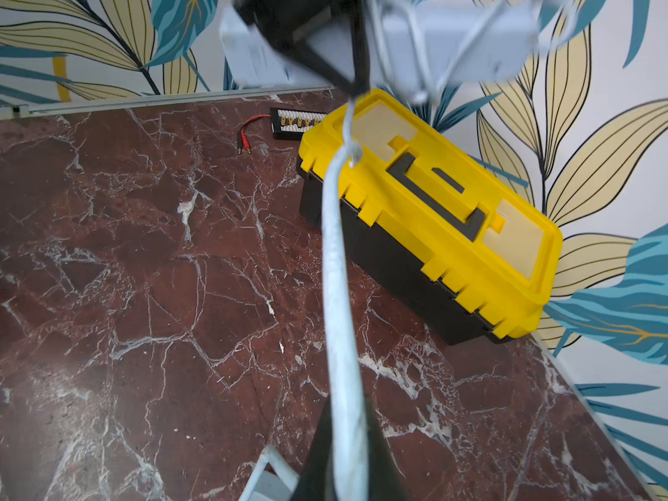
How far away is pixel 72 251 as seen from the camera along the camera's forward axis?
1.240ft

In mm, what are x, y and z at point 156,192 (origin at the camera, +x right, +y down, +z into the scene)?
(-272, -83, 443)

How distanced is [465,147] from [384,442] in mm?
585

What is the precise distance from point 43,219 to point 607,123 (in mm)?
768

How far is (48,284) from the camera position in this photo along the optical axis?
0.354 meters

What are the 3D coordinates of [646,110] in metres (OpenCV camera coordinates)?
(0.394, -0.164, 0.333)

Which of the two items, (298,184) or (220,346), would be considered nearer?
(220,346)

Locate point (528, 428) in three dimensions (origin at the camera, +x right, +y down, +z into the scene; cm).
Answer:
(29.9, 25.5, 42.0)

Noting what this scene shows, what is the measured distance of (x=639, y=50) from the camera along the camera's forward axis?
0.323 m

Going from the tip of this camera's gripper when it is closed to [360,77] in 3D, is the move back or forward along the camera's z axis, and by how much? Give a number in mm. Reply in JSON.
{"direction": "forward", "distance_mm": 120}

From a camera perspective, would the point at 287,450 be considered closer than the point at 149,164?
Yes

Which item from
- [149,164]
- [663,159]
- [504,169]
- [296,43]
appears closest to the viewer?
[296,43]

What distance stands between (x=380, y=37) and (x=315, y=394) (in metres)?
0.366

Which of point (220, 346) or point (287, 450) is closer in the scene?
point (287, 450)

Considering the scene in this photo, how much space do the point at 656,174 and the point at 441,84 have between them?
1.167ft

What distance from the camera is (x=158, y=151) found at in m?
0.478

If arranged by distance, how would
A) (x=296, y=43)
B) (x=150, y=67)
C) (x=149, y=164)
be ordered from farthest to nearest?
1. (x=150, y=67)
2. (x=149, y=164)
3. (x=296, y=43)

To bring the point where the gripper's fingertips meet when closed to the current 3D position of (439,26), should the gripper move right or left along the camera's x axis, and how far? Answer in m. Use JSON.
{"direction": "right", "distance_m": 0.069}

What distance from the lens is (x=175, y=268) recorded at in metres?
0.399

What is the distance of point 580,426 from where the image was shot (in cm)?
44.3

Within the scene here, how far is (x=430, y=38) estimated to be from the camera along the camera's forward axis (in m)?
0.196

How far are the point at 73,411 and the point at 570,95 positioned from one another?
0.722 metres

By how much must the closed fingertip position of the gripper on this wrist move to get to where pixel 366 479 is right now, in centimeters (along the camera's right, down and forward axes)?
(0.2, -0.2, -3.4)

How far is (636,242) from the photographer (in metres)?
0.377

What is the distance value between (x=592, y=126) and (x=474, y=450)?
45.8 centimetres

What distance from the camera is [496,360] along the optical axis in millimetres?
460

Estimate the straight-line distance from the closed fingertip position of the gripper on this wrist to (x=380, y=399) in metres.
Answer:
0.329
